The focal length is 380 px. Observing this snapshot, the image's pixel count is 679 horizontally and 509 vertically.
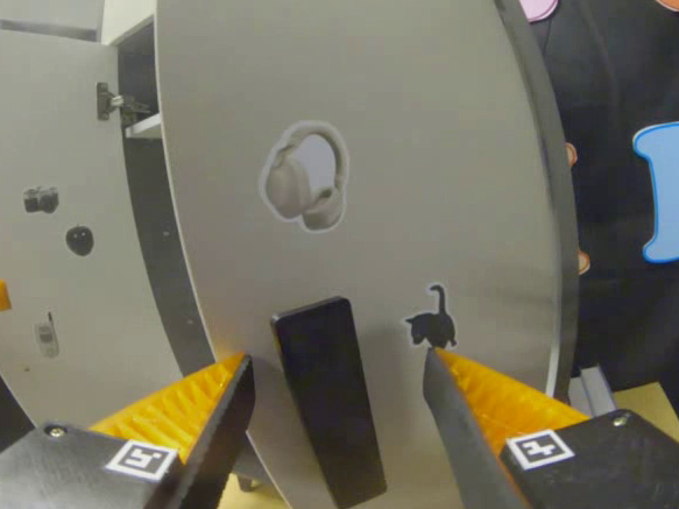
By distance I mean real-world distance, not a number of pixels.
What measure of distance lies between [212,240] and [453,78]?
0.19 meters

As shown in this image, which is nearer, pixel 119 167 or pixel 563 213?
pixel 563 213

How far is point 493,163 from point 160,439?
250 mm

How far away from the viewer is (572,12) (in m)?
0.51

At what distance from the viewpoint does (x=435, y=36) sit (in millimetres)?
203

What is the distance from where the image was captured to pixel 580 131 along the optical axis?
0.59m

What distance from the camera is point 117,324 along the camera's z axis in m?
0.44

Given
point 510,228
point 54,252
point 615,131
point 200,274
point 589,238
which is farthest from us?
point 589,238

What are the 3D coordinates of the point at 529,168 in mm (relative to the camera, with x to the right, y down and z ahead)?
(146, -70, 256)

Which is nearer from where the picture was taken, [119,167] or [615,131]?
[119,167]

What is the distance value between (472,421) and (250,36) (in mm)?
198

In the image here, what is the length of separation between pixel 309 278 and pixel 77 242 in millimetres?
376

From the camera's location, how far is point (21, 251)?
0.32m

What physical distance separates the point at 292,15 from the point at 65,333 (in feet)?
1.47

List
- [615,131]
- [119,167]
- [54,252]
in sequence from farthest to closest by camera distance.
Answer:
[615,131] > [119,167] > [54,252]

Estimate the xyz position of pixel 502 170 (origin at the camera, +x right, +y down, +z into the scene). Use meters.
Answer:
(0.114, -0.063, 0.240)

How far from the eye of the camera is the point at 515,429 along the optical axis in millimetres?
92

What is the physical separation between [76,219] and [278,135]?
0.38 m

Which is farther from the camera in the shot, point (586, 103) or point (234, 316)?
point (586, 103)

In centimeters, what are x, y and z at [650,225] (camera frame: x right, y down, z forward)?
(59.7, -3.5, 54.2)

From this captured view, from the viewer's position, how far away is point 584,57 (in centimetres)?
53.4

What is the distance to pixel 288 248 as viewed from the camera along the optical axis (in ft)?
0.56

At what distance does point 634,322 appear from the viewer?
596mm
